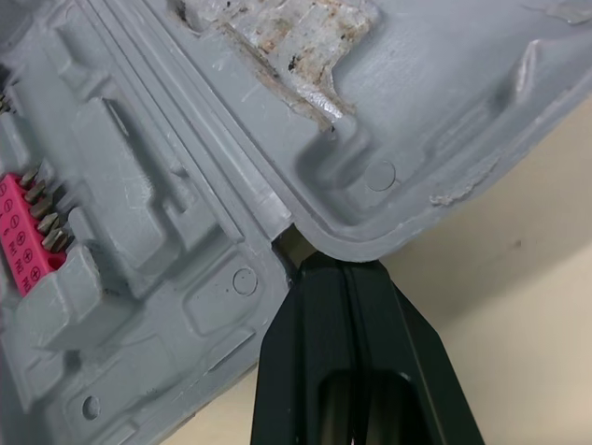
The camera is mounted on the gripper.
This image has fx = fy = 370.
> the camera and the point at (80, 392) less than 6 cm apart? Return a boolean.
False
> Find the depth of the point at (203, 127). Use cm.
Somewhere near 9.9 cm.
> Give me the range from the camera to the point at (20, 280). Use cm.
Estimated at 12.5 cm.
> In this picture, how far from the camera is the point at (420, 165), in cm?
Maybe 8.7 cm.
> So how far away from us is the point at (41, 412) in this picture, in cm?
Somewhere near 12.5 cm.
